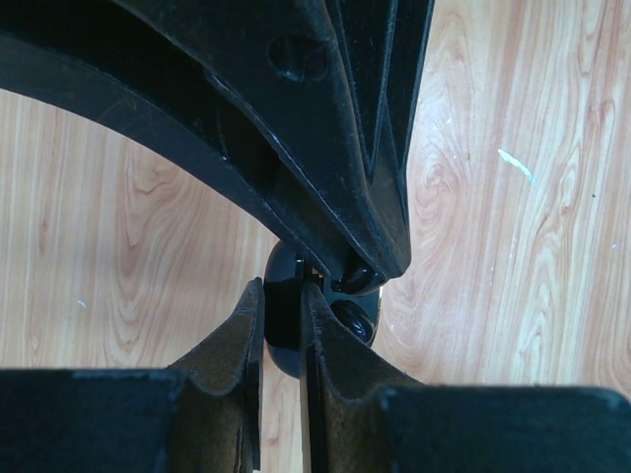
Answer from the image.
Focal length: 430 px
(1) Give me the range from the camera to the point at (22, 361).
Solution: About 30.4 cm.
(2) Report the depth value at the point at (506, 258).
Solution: 30.4 cm or so.
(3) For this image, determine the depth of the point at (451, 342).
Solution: It's 30.6 cm away.
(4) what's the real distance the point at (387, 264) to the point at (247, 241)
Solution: I'd say 20.0 cm.
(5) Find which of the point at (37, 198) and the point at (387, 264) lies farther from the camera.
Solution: That would be the point at (37, 198).
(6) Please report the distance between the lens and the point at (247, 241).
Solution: Depth: 30.2 cm.
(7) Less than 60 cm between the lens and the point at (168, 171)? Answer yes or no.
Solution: yes
